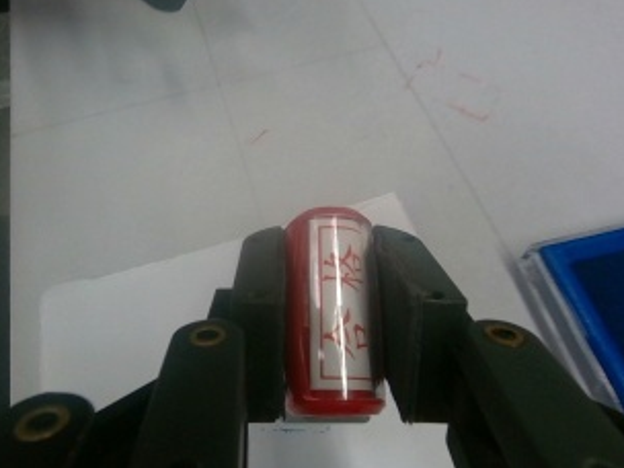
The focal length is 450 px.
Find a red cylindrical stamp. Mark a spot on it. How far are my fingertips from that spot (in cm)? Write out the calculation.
Where the fingertips would meet: pixel (323, 265), depth ≈ 11.2 cm
Red cylindrical stamp: pixel (333, 335), depth ≈ 8.3 cm
Forward = object depth - fingertip depth = 8.3 - 11.2 = -2.9 cm
Right of the fingertips ≈ 0.0 cm
Down from the fingertips ≈ 1.1 cm
Total distance = √(forward² + right² + down²) = √((-2.9)² + 0.0² + 1.1²) = 3.1 cm
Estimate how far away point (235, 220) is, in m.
0.192
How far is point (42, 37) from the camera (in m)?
0.250
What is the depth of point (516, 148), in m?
0.204
